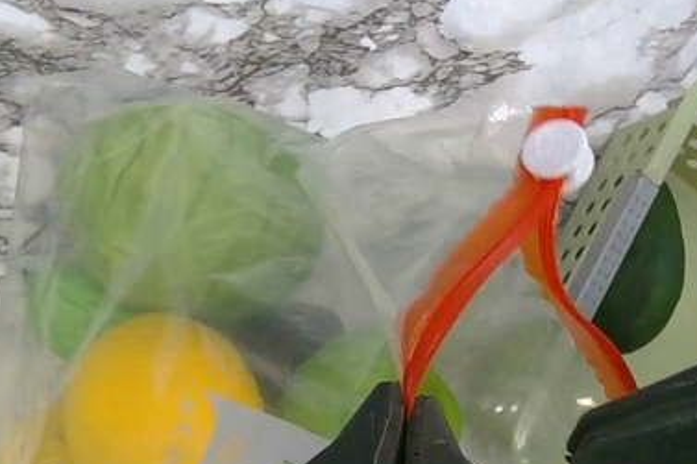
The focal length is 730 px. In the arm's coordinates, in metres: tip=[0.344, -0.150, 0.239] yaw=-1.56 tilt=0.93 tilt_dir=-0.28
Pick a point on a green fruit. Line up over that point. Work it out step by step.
Green fruit: at (636, 311)
Where the gripper would land: (259, 358)
Error right in the picture ≈ 0.178 m
Error up in the picture ≈ 0.023 m
Picture right, in the arm's axes = (cos(yaw), sin(yaw)) = (cos(-1.56), sin(-1.56)) = (0.011, -1.000)
Picture up, in the arm's axes = (-sin(yaw), cos(yaw)) = (1.000, 0.011)
Move = error right × picture right + error up × picture up = 0.178 × (0.011, -1.000) + 0.023 × (1.000, 0.011) = (0.025, -0.178) m
New position = tip + move = (0.344, -0.150) + (0.025, -0.178) = (0.369, -0.328) m
Length of the move = √(0.025² + (-0.178)²) = 0.180 m
Lined up to begin with (within 0.02 m)? 0.180 ≥ 0.02, so no
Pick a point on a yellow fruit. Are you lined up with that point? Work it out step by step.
Yellow fruit: at (139, 413)
Where the gripper would land: (259, 358)
Error right in the picture ≈ -0.053 m
Error up in the picture ≈ -0.011 m
Picture right, in the arm's axes = (cos(yaw), sin(yaw)) = (cos(-1.56), sin(-1.56)) = (0.011, -1.000)
Picture up, in the arm's axes = (-sin(yaw), cos(yaw)) = (1.000, 0.011)
Move = error right × picture right + error up × picture up = -0.053 × (0.011, -1.000) + (-0.011) × (1.000, 0.011) = (-0.012, 0.053) m
New position = tip + move = (0.344, -0.150) + (-0.012, 0.053) = (0.332, -0.097) m
Length of the move = √((-0.012)² + 0.053²) = 0.054 m
Lined up (within 0.02 m)? 0.054 ≥ 0.02, so no
